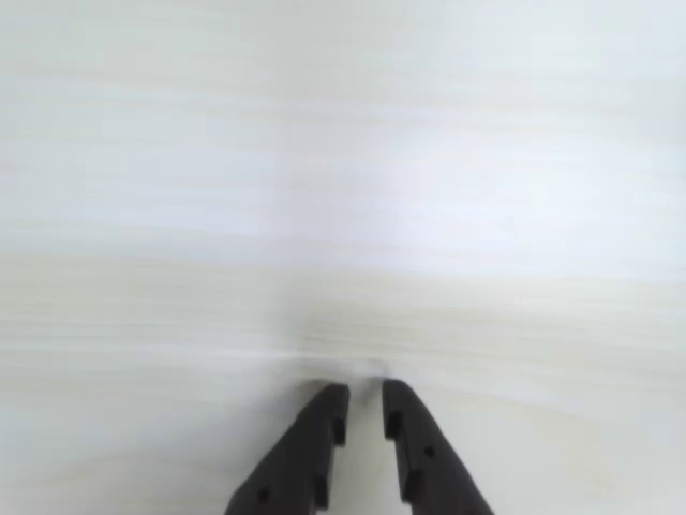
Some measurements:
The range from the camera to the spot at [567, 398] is 12.6 cm.
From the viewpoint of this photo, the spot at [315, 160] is 12.5 cm away.
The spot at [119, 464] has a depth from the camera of 12.8 cm.
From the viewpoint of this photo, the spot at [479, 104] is 12.5 cm away.
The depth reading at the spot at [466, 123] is 12.5 cm.
